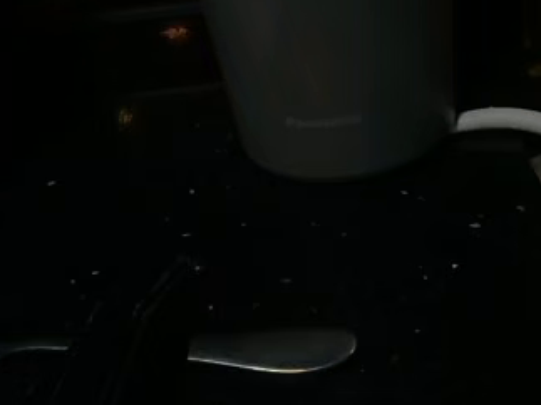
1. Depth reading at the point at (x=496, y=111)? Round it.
around 13 inches
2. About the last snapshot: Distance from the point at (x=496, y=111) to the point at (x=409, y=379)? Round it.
around 7 inches
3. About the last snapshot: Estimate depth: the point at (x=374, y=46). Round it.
around 11 inches
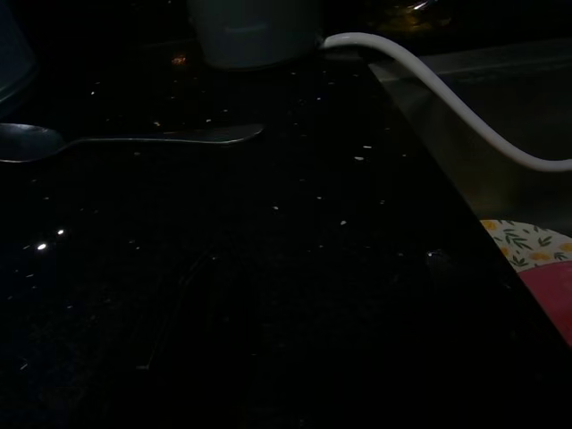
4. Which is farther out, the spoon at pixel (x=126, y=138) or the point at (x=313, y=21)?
the point at (x=313, y=21)
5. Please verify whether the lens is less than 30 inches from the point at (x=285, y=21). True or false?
true
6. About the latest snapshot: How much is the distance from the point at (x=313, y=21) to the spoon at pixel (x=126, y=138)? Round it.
around 7 inches
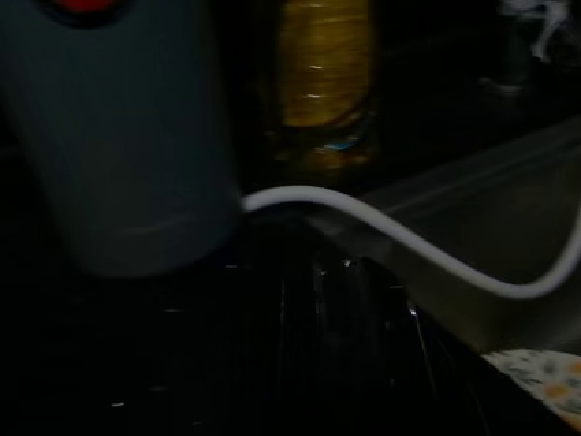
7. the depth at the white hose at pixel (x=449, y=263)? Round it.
around 14 inches
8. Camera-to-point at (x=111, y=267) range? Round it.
around 11 inches
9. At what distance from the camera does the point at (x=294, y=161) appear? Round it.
around 16 inches
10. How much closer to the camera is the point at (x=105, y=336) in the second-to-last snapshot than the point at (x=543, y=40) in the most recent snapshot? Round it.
12 inches
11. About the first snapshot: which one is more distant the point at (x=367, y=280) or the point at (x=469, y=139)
the point at (x=469, y=139)
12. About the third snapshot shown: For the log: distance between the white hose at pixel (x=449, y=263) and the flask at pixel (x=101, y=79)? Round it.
around 10 inches
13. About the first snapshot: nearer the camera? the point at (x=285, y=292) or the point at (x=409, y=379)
the point at (x=409, y=379)
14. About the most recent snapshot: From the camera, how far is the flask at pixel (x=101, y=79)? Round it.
around 9 inches
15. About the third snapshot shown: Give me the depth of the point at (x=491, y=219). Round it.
around 17 inches
